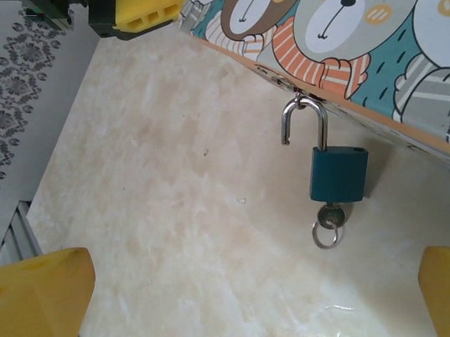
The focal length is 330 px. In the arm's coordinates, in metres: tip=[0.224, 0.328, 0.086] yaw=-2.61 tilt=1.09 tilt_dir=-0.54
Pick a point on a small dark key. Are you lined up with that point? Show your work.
Small dark key: at (330, 216)
Where the gripper would land, going straight down: (373, 273)
Error right in the picture: about -0.013 m
Error up in the picture: about 0.026 m
Picture right, in the arm's axes = (cos(yaw), sin(yaw)) = (cos(-2.61), sin(-2.61)) = (-0.862, -0.507)
Picture up, in the arm's axes = (-sin(yaw), cos(yaw)) = (0.507, -0.862)
Move = error right * picture right + error up * picture up = -0.013 * (-0.862, -0.507) + 0.026 * (0.507, -0.862) = (0.024, -0.016) m
New position = tip + move = (0.224, 0.328) + (0.024, -0.016) = (0.248, 0.312) m
Length of the move = sqrt(0.024^2 + (-0.016)^2) = 0.029 m
Lined up (within 0.02 m)? 0.029 >= 0.02, so no
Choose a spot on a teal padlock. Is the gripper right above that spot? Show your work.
Teal padlock: at (339, 172)
Where the gripper would land, going straight down: (373, 273)
Error right in the picture: about 0.000 m
Error up in the picture: about 0.042 m
Picture right, in the arm's axes = (cos(yaw), sin(yaw)) = (cos(-2.61), sin(-2.61)) = (-0.862, -0.507)
Picture up, in the arm's axes = (-sin(yaw), cos(yaw)) = (0.507, -0.862)
Move = error right * picture right + error up * picture up = 0.000 * (-0.862, -0.507) + 0.042 * (0.507, -0.862) = (0.021, -0.036) m
New position = tip + move = (0.224, 0.328) + (0.021, -0.036) = (0.245, 0.292) m
Length of the move = sqrt(0.021^2 + (-0.036)^2) = 0.042 m
Lined up (within 0.02 m)? 0.042 >= 0.02, so no
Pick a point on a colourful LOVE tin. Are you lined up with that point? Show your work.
Colourful LOVE tin: at (381, 28)
Where the gripper would land, going straight down: (373, 273)
Error right in the picture: about 0.046 m
Error up in the picture: about 0.060 m
Picture right, in the arm's axes = (cos(yaw), sin(yaw)) = (cos(-2.61), sin(-2.61)) = (-0.862, -0.507)
Picture up, in the arm's axes = (-sin(yaw), cos(yaw)) = (0.507, -0.862)
Move = error right * picture right + error up * picture up = 0.046 * (-0.862, -0.507) + 0.060 * (0.507, -0.862) = (-0.009, -0.075) m
New position = tip + move = (0.224, 0.328) + (-0.009, -0.075) = (0.215, 0.253) m
Length of the move = sqrt((-0.009)^2 + (-0.075)^2) = 0.076 m
Lined up (within 0.02 m)? 0.076 >= 0.02, so no
